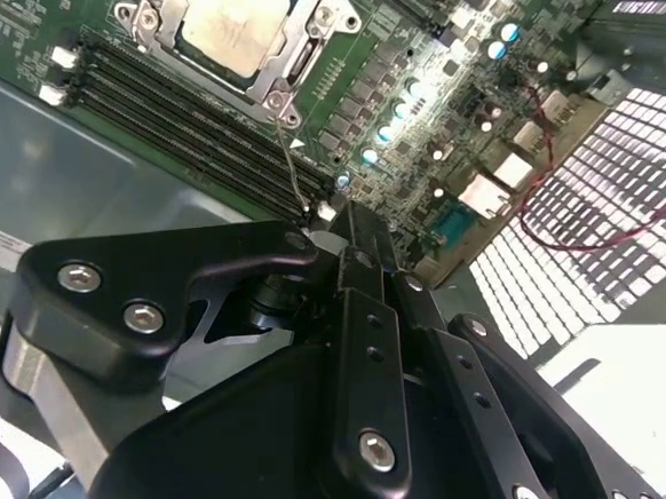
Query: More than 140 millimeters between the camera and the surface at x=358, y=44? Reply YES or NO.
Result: YES.
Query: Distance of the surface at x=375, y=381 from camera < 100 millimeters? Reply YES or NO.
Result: YES.
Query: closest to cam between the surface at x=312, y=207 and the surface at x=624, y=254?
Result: surface at x=624, y=254
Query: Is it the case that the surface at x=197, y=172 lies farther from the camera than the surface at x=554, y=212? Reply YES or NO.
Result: YES.
